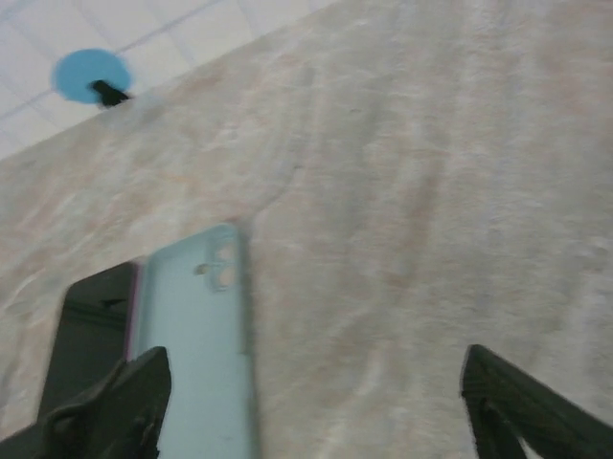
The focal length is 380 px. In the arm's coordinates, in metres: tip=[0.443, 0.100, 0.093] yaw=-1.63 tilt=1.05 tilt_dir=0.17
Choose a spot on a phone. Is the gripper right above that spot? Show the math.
Phone: pixel (192, 311)
Spot straight below the gripper: (393, 405)
Gap right in the picture ≈ -0.116 m
Gap up in the picture ≈ 0.058 m
Picture right, in the arm's axes = (cos(yaw), sin(yaw)) = (cos(-1.63), sin(-1.63)) = (-0.059, -0.998)
Picture up, in the arm's axes = (-sin(yaw), cos(yaw)) = (0.998, -0.059)
Move = gap right * picture right + gap up * picture up = -0.116 * (-0.059, -0.998) + 0.058 * (0.998, -0.059) = (0.065, 0.112) m
Target = tip + move = (0.443, 0.100) + (0.065, 0.112) = (0.508, 0.212) m
Distance to move = sqrt(0.065^2 + 0.112^2) = 0.129 m
Lined up (within 0.02 m)? 0.129 >= 0.02, so no
